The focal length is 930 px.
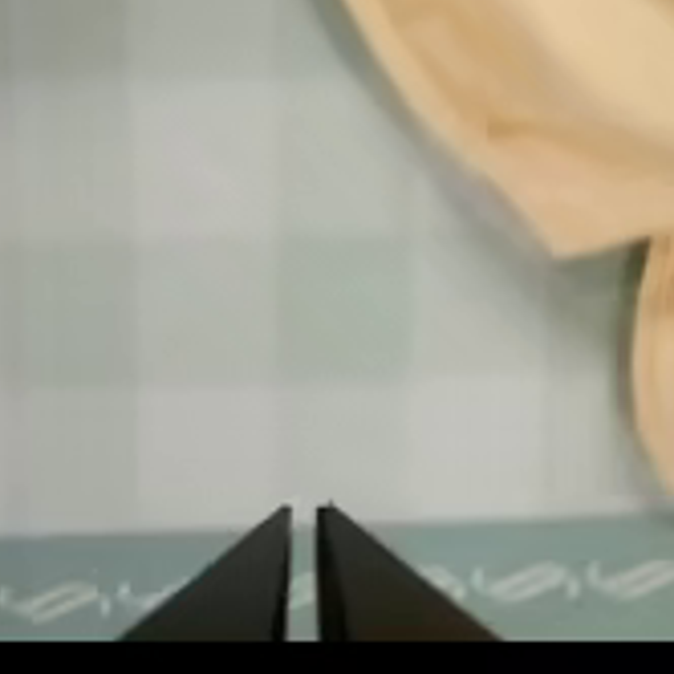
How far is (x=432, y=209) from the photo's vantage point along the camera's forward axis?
284mm

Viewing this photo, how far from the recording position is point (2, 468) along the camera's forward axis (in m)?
0.279

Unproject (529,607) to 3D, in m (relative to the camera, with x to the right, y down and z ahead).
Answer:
(0.062, 0.086, 0.299)

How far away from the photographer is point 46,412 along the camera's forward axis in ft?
0.917

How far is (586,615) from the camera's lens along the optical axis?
0.984ft

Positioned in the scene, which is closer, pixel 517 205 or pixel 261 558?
pixel 261 558

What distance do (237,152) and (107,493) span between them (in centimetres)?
11.1

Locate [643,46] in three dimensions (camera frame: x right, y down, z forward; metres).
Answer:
(0.089, -0.084, 0.277)

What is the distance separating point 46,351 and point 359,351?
95 millimetres

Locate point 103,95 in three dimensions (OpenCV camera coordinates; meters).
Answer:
(-0.068, -0.071, 0.271)

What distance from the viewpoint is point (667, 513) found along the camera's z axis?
30.2 centimetres

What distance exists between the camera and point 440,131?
0.914ft

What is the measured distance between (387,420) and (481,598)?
0.213ft

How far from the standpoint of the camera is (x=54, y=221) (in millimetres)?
274

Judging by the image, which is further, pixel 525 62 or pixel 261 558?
pixel 525 62

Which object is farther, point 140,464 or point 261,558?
point 140,464

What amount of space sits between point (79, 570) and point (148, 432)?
0.048 meters

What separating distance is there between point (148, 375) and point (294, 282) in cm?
5.3

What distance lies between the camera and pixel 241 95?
275 mm

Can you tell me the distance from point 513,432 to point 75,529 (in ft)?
0.459

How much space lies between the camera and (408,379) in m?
0.290
